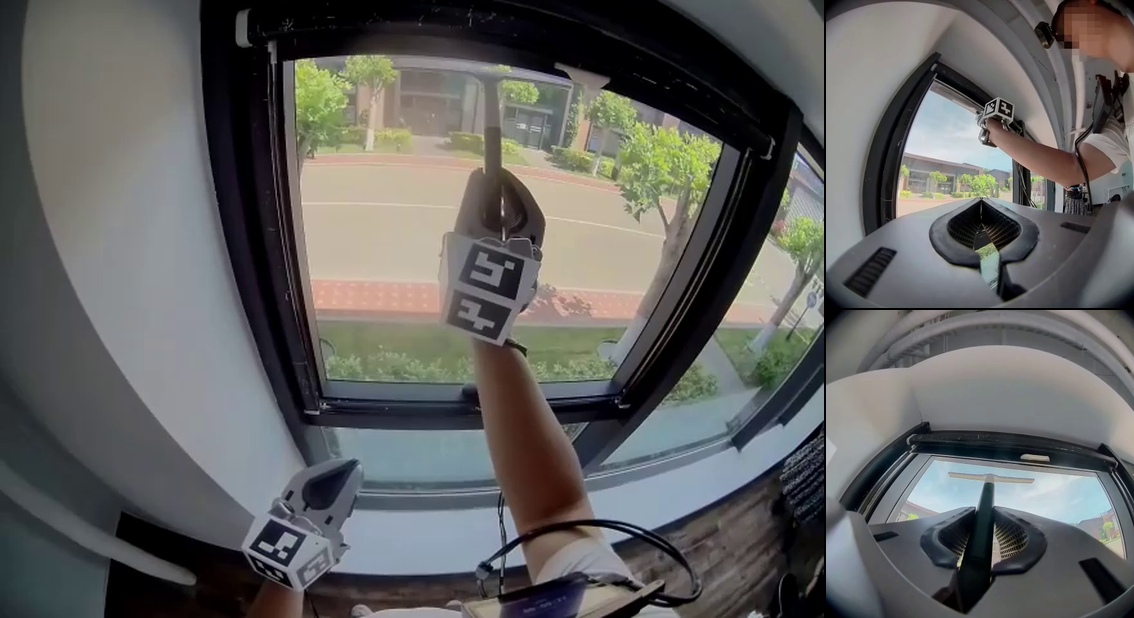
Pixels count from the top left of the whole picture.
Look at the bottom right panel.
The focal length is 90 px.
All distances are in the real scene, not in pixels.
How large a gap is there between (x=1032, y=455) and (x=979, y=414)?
9.39 inches

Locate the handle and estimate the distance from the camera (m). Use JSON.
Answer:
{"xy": [980, 517], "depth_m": 0.096}

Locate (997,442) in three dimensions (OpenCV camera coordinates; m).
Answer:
(0.044, -0.055, 0.225)

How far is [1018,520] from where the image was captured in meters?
0.068

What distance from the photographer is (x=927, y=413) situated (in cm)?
34.4

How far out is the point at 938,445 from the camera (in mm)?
256

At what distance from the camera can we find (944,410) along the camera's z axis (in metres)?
0.322

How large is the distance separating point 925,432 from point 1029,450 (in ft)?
1.368

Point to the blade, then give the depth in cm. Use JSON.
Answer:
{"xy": [991, 478], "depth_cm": 15.6}

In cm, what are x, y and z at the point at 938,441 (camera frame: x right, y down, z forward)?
(-12.4, -6.4, 25.2)

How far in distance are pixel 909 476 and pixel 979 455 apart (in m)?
0.247

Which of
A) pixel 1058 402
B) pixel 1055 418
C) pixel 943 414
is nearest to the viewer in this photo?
pixel 1058 402

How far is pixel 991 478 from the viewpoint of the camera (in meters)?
0.156

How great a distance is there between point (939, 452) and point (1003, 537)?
0.828 ft

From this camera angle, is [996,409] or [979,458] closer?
[979,458]

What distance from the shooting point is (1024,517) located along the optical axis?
0.072m

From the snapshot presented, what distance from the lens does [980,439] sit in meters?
0.233

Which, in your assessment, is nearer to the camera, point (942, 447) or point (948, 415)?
point (942, 447)

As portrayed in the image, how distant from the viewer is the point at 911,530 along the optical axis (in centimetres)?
4.8
